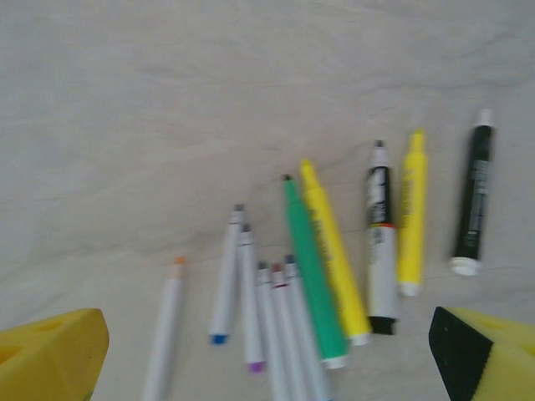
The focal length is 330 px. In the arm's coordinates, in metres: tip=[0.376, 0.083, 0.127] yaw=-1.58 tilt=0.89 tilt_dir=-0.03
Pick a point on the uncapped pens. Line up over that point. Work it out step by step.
Uncapped pens: pixel (313, 267)
Spot straight below the gripper: (263, 339)
Gap right in the picture ~ 0.031 m
Gap up in the picture ~ 0.039 m
Picture right, in the arm's axes = (cos(yaw), sin(yaw)) = (cos(-1.58), sin(-1.58)) = (-0.009, -1.000)
Picture up, in the arm's axes = (-sin(yaw), cos(yaw)) = (1.000, -0.009)
Move = gap right * picture right + gap up * picture up = 0.031 * (-0.009, -1.000) + 0.039 * (1.000, -0.009) = (0.039, -0.031) m
Goal = tip + move = (0.376, 0.083) + (0.039, -0.031) = (0.415, 0.052) m
Distance to move = sqrt(0.039**2 + (-0.031)**2) = 0.050 m
Already lined up (within 0.02 m)? 0.050 >= 0.02, so no
